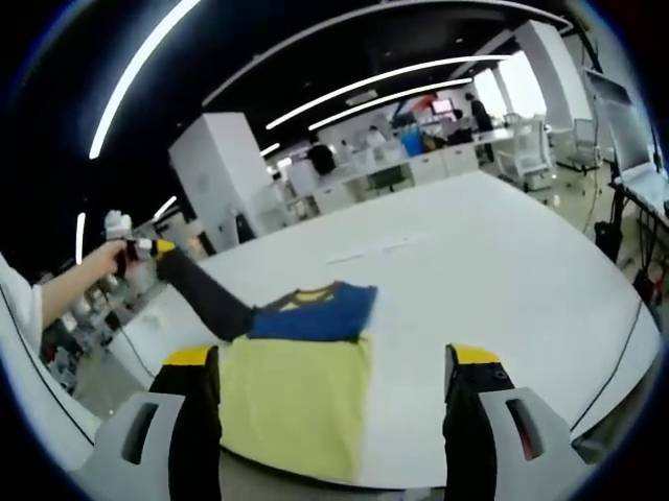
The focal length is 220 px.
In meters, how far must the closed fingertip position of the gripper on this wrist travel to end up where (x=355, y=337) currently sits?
0.26

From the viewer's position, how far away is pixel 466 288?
35.4cm

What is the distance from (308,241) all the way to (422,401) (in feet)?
2.70

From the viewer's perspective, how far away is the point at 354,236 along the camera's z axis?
2.652 feet

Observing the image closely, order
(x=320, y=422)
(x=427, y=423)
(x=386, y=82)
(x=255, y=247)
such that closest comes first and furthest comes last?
(x=427, y=423) < (x=320, y=422) < (x=255, y=247) < (x=386, y=82)

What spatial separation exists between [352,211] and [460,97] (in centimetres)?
934.3

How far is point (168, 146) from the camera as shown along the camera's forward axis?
2672 mm

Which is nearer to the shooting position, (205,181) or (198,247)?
(205,181)

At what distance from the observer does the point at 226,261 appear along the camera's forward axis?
1329 millimetres

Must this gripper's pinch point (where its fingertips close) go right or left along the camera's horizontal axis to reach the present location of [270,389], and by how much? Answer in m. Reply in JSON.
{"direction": "left", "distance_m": 0.118}

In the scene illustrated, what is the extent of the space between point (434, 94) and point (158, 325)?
10.29m

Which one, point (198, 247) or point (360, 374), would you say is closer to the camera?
point (360, 374)

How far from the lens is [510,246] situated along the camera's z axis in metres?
0.38

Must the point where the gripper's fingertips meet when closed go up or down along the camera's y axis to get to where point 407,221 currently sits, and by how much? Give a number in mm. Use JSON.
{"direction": "up", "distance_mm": 158}

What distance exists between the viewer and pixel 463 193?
74.4cm

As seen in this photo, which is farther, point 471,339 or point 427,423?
point 471,339

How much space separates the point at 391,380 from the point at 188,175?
12.353 feet

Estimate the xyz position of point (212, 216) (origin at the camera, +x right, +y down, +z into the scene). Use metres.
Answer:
(-1.849, -0.545, 3.112)

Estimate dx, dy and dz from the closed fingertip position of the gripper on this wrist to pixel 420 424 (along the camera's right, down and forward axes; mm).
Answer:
(97, 153, 63)

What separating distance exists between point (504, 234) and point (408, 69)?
5.30 metres

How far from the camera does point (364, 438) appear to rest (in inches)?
7.90

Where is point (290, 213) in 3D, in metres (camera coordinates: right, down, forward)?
(-0.648, -0.604, 3.476)

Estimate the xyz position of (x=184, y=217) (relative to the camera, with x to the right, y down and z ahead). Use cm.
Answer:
(-256.9, -59.2, 327.2)

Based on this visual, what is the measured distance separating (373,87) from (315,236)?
6.41 metres

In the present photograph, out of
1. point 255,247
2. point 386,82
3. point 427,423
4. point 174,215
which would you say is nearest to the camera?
point 427,423

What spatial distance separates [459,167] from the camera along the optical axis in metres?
2.00

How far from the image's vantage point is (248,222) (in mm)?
3017
